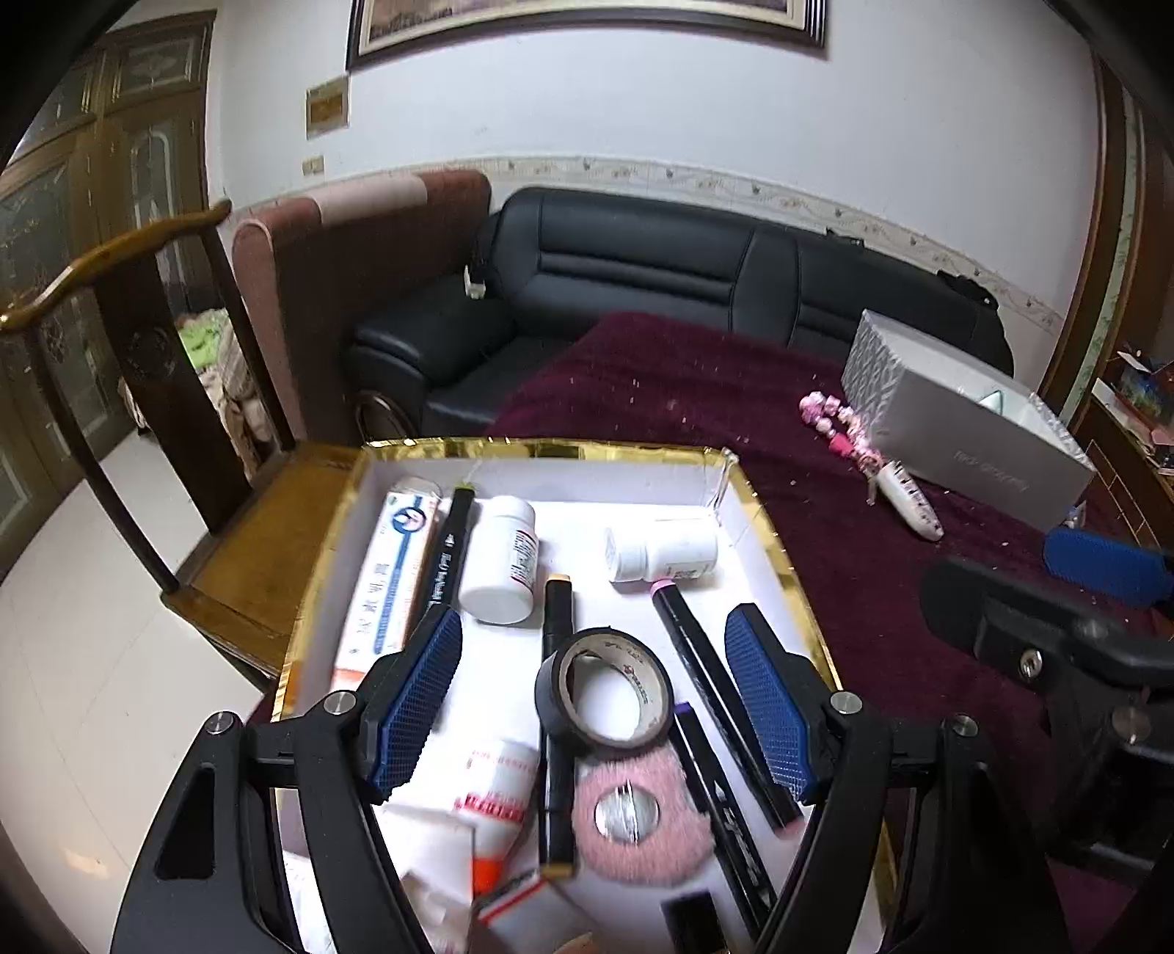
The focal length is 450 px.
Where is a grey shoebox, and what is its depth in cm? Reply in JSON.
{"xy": [915, 389], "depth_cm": 29.7}
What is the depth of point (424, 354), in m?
1.019
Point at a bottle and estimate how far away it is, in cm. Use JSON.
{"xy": [674, 548], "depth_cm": 22.6}
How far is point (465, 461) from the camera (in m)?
0.258
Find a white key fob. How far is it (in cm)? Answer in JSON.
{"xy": [907, 498], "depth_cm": 28.9}
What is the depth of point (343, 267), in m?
0.914
